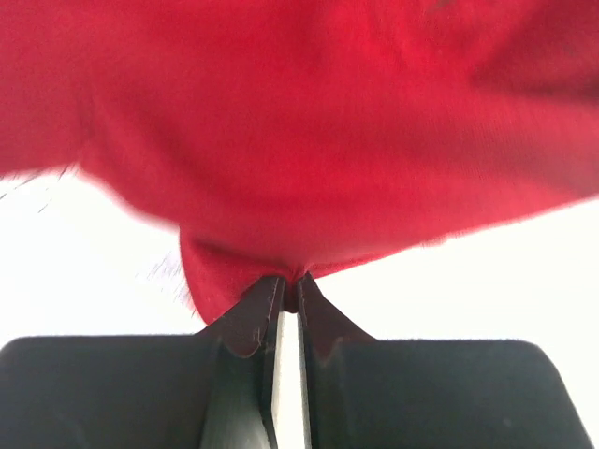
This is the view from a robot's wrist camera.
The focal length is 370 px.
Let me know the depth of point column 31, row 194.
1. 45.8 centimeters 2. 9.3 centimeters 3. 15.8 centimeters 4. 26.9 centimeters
3.
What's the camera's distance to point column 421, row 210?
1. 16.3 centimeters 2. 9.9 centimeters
1.
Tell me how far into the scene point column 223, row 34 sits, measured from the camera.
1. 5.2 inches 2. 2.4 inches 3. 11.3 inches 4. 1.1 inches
1.
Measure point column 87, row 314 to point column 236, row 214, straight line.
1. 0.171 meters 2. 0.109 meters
2.
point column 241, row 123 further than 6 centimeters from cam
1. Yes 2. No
1.
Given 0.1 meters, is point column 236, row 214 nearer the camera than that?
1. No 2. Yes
1.
